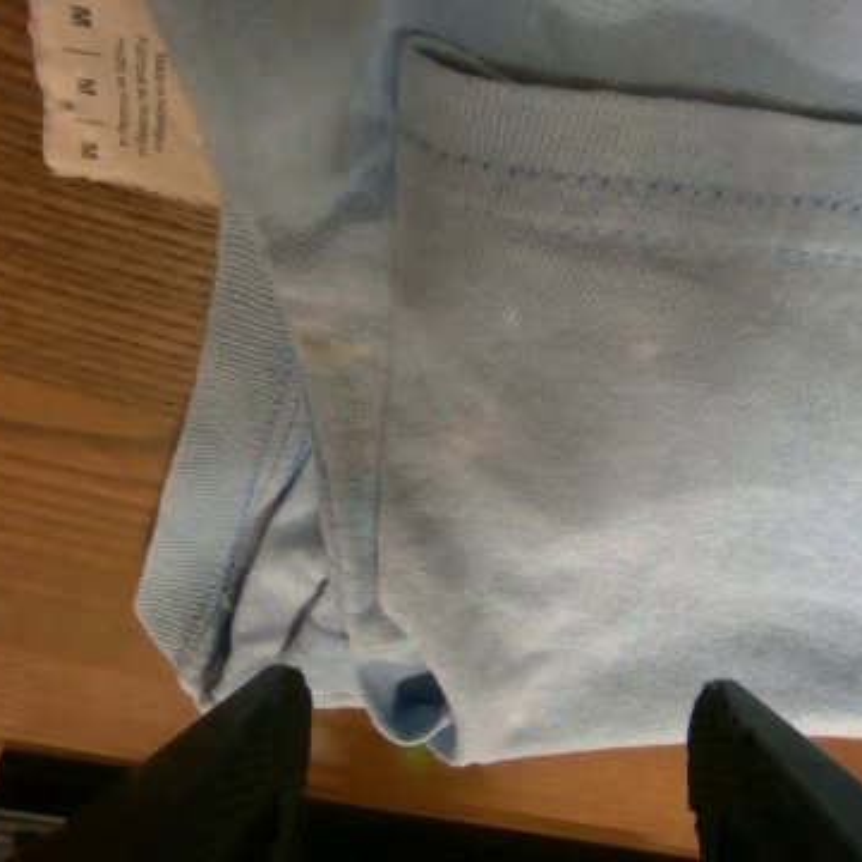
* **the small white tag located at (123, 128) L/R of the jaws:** left
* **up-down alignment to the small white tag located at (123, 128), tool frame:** 0.063 m up
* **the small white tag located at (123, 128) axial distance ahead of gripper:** 0.041 m
